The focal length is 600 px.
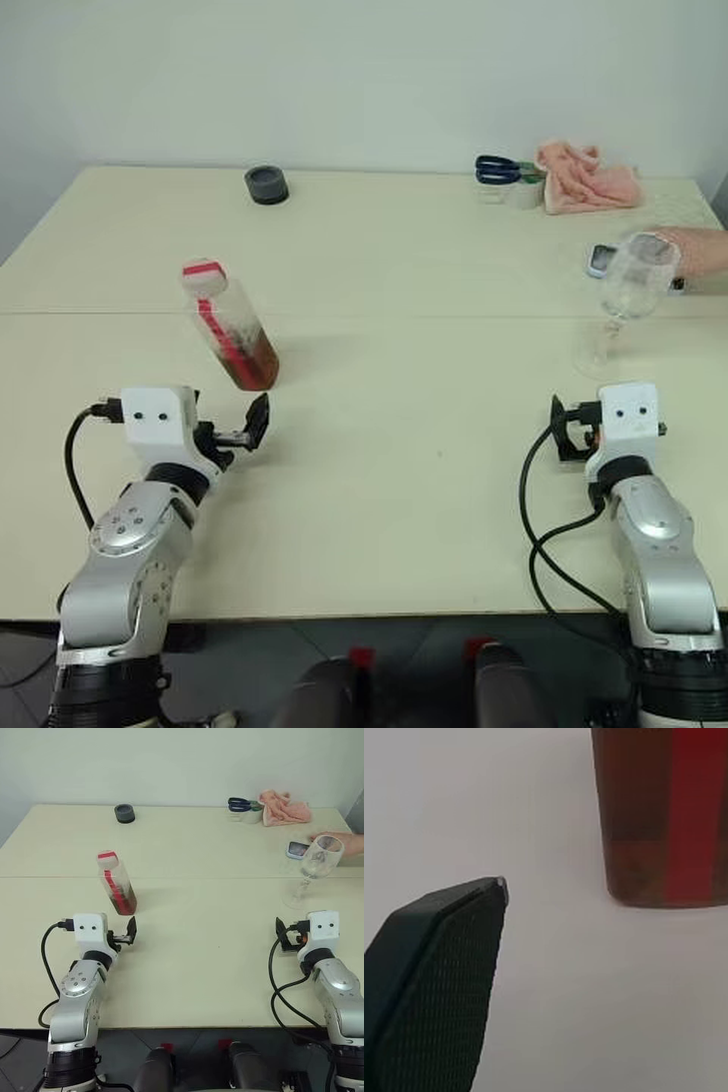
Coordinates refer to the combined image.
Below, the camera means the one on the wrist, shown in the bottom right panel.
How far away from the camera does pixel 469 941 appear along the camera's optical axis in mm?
87

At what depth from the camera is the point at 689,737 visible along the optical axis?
0.127 m

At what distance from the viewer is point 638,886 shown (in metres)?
0.156

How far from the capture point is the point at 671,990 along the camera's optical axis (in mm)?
141

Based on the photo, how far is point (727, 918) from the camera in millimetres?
155

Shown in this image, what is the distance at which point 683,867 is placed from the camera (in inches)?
5.86

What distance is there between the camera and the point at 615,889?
16.1 centimetres

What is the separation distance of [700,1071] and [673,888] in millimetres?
50

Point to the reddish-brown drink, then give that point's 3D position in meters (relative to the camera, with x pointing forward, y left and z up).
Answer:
(685, 819), at (0.139, -0.033, 0.022)

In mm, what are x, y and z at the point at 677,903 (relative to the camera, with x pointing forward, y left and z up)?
(158, -35, 2)

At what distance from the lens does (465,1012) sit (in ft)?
0.280

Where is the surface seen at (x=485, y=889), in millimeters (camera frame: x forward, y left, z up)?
(96, 9, 3)

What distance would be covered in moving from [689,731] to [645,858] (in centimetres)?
3.6
